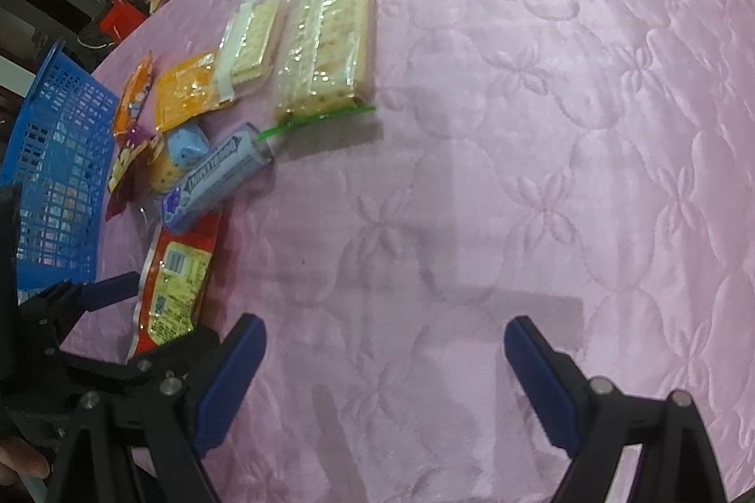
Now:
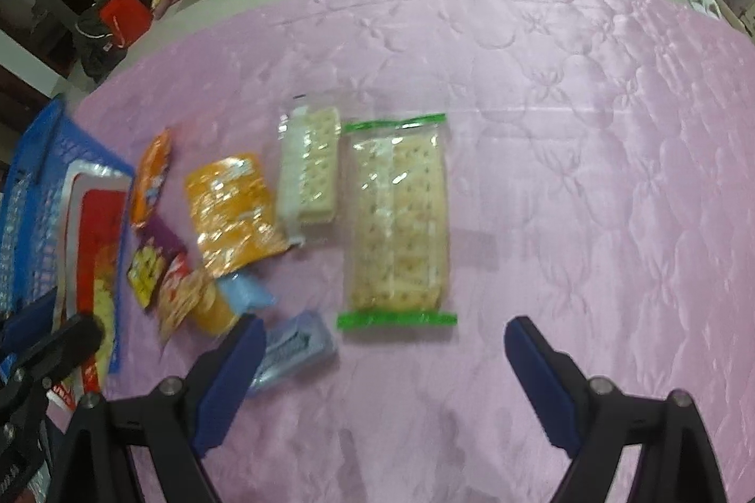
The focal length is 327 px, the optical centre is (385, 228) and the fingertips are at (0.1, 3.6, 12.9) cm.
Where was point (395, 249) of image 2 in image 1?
[316, 62]
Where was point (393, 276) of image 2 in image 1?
[311, 82]
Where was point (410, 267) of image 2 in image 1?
[328, 71]
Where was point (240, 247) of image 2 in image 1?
[186, 109]
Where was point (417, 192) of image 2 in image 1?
[342, 18]
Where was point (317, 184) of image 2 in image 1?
[251, 49]
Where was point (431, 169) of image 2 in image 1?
[358, 2]
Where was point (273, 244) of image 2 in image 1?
[210, 103]
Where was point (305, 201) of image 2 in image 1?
[238, 63]
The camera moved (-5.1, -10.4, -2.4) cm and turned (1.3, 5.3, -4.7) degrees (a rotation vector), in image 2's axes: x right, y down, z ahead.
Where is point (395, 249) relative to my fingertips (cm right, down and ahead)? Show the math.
Same point in image 1: (316, 62)
Lens distortion: too large to triangulate
Estimated depth ~ 18.4 cm
Right of the camera = (x - centre x) * depth / focal length = (395 - 385) * 18.4 / 327 = 0.6 cm
Down from the camera = (y - centre y) * depth / focal length = (249 - 228) * 18.4 / 327 = 1.2 cm
Offset = (right, down, depth) - fingertips = (0.6, 1.2, 18.4) - (0.1, 3.6, 12.9) = (0.5, -2.4, 5.5) cm
Between the fingers? no
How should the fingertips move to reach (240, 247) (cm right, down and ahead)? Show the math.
Same point in image 1: (186, 109)
Lens distortion: too large to triangulate
Estimated depth ~ 19.9 cm
Right of the camera ~ -9.5 cm
Down from the camera ~ 1.2 cm
Offset = (right, down, depth) - fingertips = (-9.5, 1.2, 19.9) - (0.1, 3.6, 12.9) = (-9.6, -2.4, 7.0) cm
Between the fingers? no
